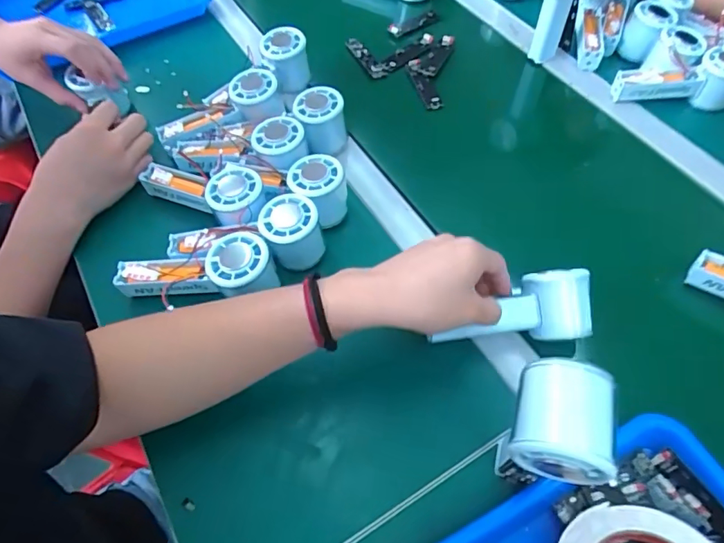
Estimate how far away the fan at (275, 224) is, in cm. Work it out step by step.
Edge pixels: (170, 235), (325, 251)
Physical span ≈ 15.4 cm
Span in the image = sqrt((325 - 170)^2 + (251 - 235)^2) = 156 px
Focal length ≈ 490 px
Depth = focal length * physical span / span in the image = 490 * 15.4 / 156 = 48.4 cm
